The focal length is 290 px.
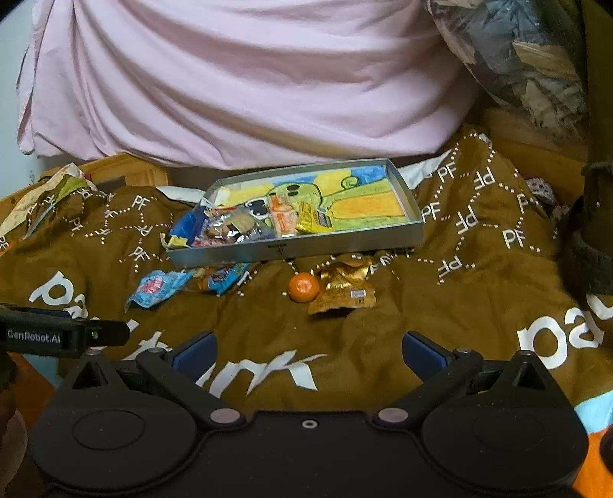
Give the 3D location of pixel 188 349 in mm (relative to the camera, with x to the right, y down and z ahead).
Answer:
(-46, 32, 97)

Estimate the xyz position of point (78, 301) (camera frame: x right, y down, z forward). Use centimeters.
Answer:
(-29.3, 4.6, 27.2)

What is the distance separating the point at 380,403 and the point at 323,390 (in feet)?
0.126

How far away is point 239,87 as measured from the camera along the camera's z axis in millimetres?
476

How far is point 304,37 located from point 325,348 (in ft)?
1.847

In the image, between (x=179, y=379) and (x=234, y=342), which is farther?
(x=234, y=342)

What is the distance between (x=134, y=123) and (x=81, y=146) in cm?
20.9

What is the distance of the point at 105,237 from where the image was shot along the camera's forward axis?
1.237 feet

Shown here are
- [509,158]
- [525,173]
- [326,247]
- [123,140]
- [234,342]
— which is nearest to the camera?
[234,342]

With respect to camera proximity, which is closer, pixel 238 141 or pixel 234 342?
pixel 234 342

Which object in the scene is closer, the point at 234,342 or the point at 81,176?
the point at 234,342

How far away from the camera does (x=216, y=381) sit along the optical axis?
20.7cm

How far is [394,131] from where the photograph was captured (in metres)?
0.509

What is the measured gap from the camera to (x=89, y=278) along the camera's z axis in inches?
12.31

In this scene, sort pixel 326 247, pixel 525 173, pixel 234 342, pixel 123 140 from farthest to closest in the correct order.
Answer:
pixel 123 140
pixel 525 173
pixel 326 247
pixel 234 342

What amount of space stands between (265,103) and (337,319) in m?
0.435

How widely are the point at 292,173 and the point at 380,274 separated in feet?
1.088

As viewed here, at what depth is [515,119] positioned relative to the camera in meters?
0.392

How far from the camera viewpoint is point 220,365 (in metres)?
0.228

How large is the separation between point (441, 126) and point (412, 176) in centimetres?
15.3

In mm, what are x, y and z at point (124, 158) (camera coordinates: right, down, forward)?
(-423, -243, 521)

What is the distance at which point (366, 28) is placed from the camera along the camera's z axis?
44.8cm

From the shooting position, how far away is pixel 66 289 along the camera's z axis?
10.75 inches
